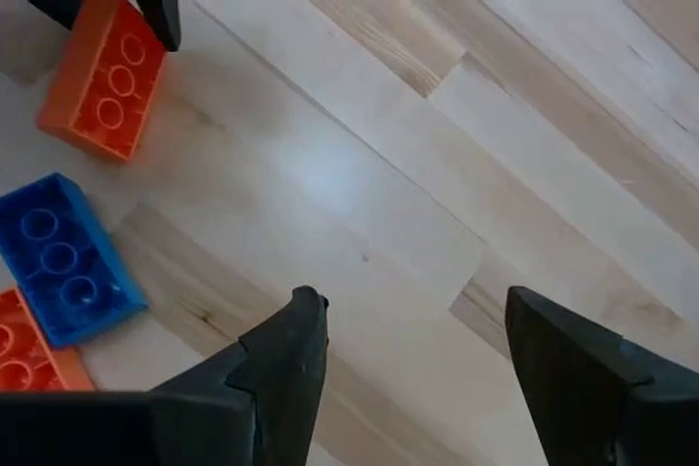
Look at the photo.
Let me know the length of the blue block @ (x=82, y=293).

66 mm.

